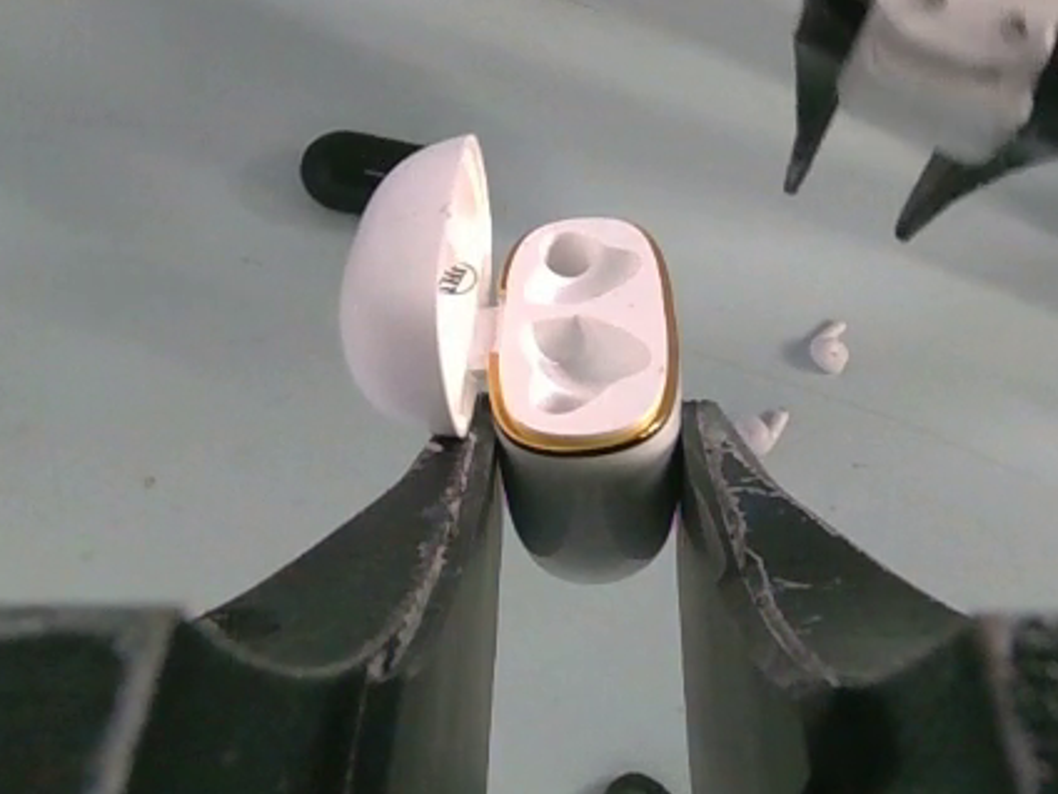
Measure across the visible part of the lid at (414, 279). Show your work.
True size ≈ 1.8 cm
Endpoints: (346, 270), (487, 289)
Size in the image = √((487 - 346)² + (289 - 270)²) = 142 px
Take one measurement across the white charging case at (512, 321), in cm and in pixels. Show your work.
True size ≈ 4.8 cm
Endpoints: (377, 193), (667, 468)
Size in the image = √((667 - 377)² + (468 - 193)²) = 400 px
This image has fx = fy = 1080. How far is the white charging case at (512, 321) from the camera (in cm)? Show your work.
Depth = focal length · true size / size in the image = 1080 · 4.8 / 400 = 13.0 cm
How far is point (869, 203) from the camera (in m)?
0.57
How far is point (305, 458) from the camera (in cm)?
42.2
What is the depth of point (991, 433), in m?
0.51
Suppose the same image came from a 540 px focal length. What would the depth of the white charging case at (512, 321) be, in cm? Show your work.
Depth = focal length · true size / size in the image = 540 · 4.8 / 400 = 6.5 cm
